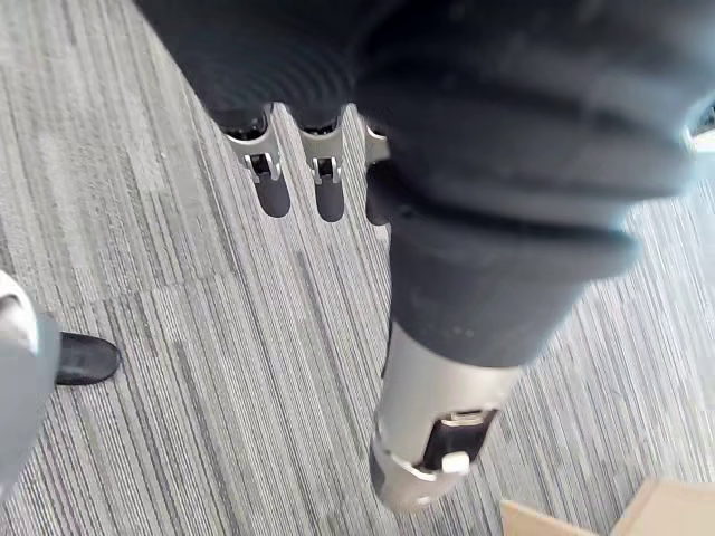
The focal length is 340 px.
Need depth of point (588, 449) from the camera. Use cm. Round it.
108 centimetres.
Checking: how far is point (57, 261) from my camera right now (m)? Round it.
0.46 metres.
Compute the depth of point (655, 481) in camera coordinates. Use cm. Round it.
118 centimetres.
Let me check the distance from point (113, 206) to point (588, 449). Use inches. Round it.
55 inches.
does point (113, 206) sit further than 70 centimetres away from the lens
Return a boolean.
False
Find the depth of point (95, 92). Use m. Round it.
0.51 metres.
